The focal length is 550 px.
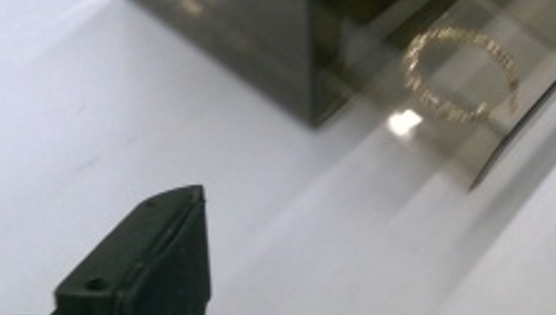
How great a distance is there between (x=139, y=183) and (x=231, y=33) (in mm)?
72

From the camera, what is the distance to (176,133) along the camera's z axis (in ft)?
0.783

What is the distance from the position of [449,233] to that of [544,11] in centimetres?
14.0

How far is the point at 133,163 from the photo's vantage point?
0.231 metres

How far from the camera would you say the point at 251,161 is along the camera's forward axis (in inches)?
9.01

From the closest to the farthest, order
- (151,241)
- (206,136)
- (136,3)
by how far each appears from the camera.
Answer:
(151,241) → (206,136) → (136,3)

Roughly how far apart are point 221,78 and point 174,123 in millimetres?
31

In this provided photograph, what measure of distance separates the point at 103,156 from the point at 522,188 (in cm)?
17.3

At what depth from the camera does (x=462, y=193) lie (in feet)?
0.702

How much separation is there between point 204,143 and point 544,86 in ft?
0.512

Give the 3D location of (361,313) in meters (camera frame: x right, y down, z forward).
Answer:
(0.030, 0.056, 0.190)

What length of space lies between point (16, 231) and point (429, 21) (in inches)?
7.91

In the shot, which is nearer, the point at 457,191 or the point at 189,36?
the point at 457,191

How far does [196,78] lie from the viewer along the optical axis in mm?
255

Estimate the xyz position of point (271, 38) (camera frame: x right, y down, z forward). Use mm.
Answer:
(-2, -44, 208)

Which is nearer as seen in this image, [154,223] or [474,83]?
[154,223]

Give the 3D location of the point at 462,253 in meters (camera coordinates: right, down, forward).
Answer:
(0.070, 0.037, 0.199)

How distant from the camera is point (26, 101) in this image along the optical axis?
0.254 meters

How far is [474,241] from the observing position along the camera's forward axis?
0.663ft

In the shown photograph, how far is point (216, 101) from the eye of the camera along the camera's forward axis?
9.73 inches

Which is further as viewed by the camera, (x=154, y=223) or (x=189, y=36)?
(x=189, y=36)

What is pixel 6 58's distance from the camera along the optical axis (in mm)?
269

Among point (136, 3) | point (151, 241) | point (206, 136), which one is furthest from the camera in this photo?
point (136, 3)
